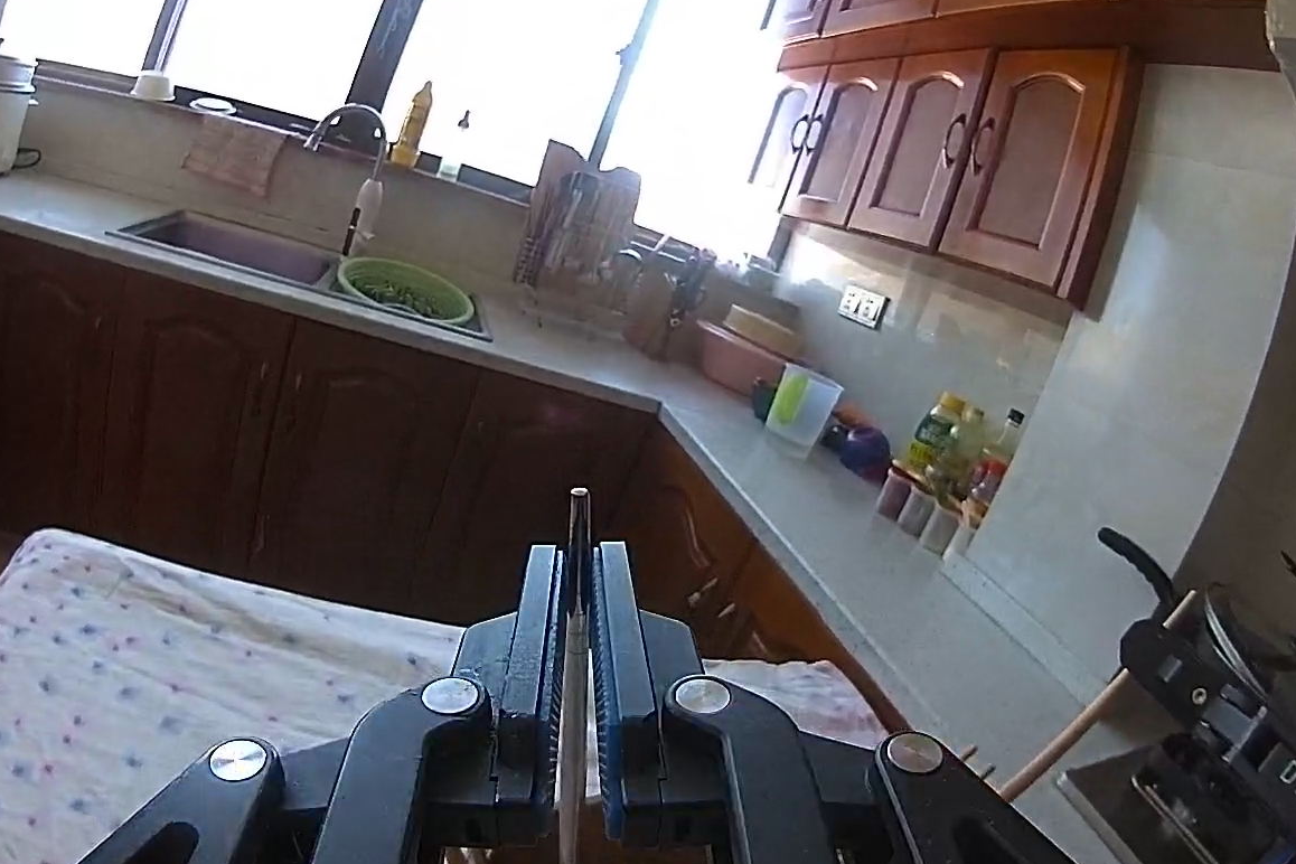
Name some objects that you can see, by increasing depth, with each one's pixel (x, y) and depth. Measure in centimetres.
- clear plastic container: [942, 525]; 100.8 cm
- clear plastic container: [801, 406]; 127.5 cm
- yellow bottle: [404, 152]; 162.2 cm
- silver faucet: [355, 127]; 162.4 cm

